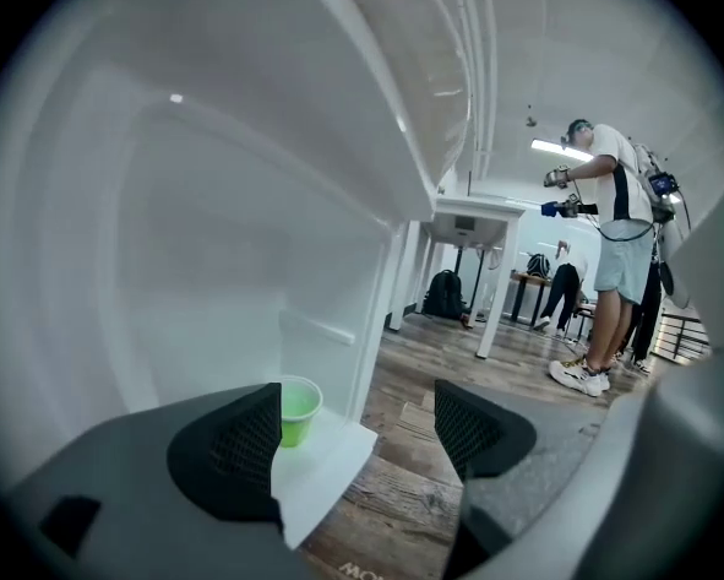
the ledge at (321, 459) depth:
19 centimetres
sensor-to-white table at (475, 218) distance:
84 centimetres
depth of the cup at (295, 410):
21 centimetres
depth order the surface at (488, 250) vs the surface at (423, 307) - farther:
the surface at (423, 307)
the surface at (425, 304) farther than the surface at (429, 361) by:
112 centimetres
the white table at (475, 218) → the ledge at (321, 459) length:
109 centimetres
